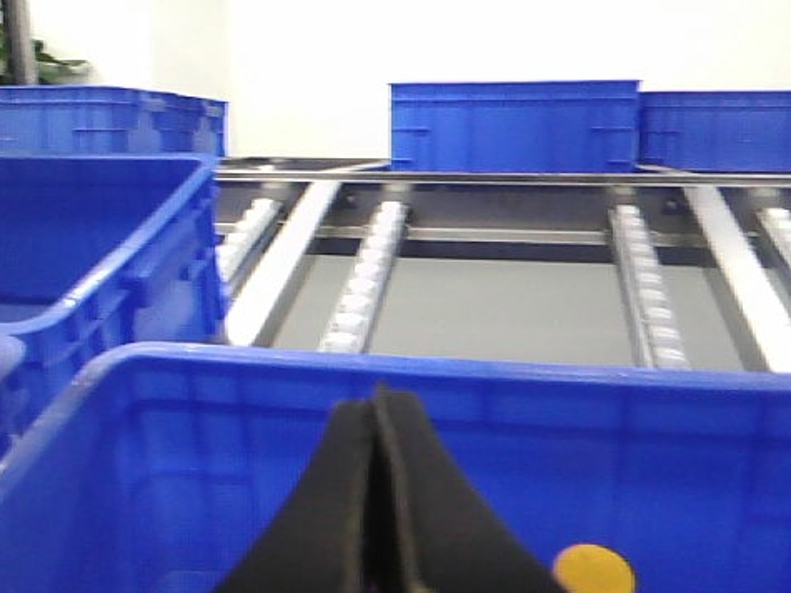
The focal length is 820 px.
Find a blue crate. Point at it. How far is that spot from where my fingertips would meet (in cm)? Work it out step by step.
Where the fingertips would meet: at (380, 459), depth ≈ 11.7 cm
Blue crate: at (548, 127), depth ≈ 144.9 cm
Ahead = object depth − fingertip depth = 144.9 − 11.7 = 133.2 cm
Right of the fingertips ≈ 33.1 cm
Down from the fingertips ≈ -22.0 cm
Distance = √(ahead² + right² + down²) = √(133.2² + 33.1² + (-22.0)²) = 139.0 cm
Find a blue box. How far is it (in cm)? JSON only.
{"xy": [743, 487], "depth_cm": 42.5}
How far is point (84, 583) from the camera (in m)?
0.425
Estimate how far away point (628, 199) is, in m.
1.071
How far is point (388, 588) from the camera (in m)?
0.098
